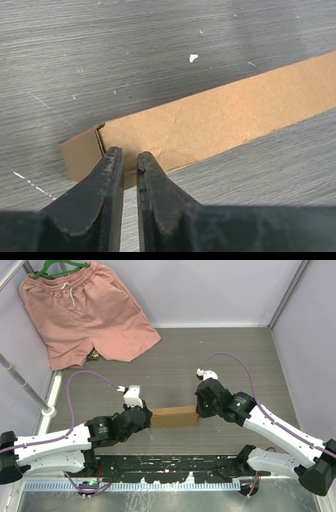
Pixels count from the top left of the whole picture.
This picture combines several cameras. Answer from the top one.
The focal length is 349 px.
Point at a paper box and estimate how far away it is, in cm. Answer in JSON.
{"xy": [243, 103], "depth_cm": 17.4}
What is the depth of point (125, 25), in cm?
30.3
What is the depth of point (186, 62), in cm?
31.8
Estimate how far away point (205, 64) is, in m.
0.324
